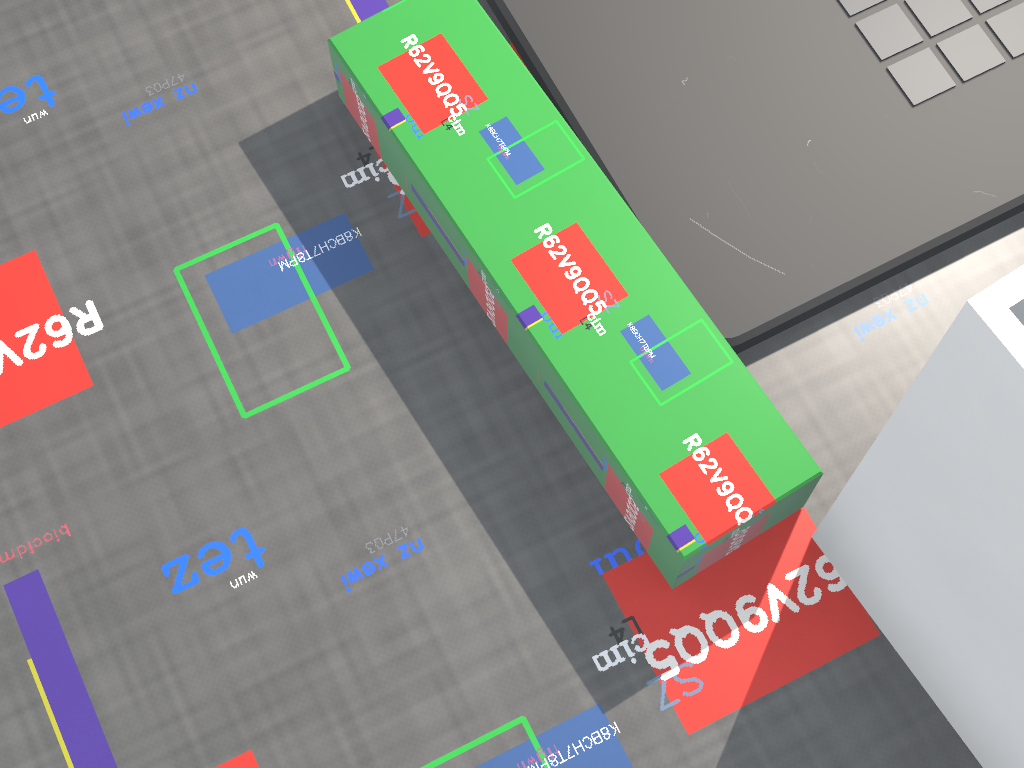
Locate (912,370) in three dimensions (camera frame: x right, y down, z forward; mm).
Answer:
(123, -4, 468)

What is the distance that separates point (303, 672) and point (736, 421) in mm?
142

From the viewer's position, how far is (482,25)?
47.3cm

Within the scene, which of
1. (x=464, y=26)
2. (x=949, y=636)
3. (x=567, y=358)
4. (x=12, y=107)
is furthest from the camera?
(x=12, y=107)

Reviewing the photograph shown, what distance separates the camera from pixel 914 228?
0.472 metres

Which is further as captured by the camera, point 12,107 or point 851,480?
point 12,107

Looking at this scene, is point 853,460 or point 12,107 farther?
point 12,107

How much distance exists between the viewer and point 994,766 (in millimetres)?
416

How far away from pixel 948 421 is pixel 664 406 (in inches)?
4.47

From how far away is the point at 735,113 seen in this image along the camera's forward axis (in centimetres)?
48.7

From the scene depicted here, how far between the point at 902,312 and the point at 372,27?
0.187 m

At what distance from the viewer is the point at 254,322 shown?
1.560 ft

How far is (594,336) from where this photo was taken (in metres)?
0.435

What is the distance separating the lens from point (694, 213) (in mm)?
474

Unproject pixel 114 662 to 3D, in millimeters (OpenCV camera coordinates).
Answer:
(-114, 80, 438)

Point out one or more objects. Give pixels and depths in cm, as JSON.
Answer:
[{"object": "box", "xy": [573, 284], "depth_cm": 44.1}]

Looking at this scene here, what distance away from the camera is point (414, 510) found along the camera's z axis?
1.487ft

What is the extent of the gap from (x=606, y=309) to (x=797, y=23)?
131 millimetres
